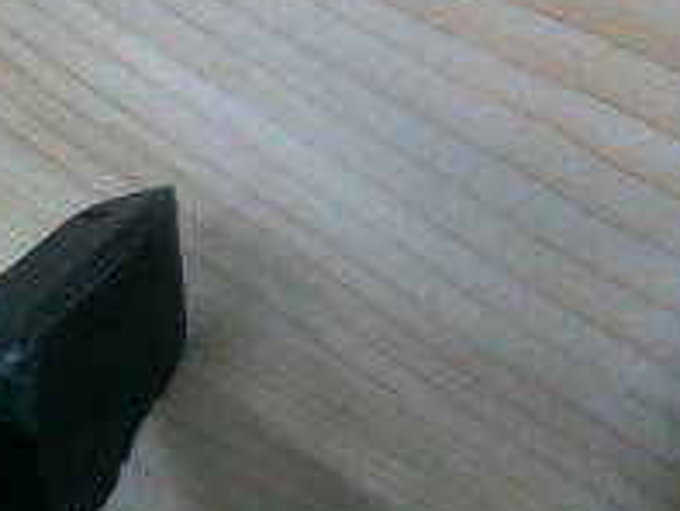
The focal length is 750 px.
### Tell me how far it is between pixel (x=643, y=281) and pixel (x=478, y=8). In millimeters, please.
62mm

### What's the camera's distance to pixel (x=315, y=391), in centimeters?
12.8cm

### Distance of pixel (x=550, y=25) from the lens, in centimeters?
14.2cm

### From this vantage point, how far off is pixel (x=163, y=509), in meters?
0.126m

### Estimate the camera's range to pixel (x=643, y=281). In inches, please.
5.0in

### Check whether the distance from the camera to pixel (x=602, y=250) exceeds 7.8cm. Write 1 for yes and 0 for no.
1

